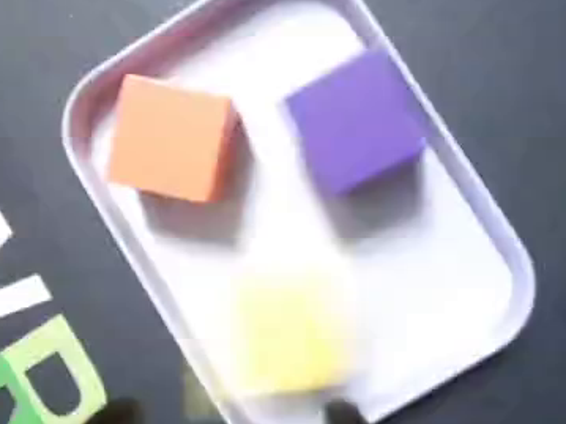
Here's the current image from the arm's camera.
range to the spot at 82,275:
142 millimeters
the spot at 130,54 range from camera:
129 millimeters
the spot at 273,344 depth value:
141 millimeters
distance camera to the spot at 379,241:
139 millimeters
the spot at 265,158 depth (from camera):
139 millimeters
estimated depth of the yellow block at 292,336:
140 millimeters
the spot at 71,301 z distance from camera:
142 millimeters
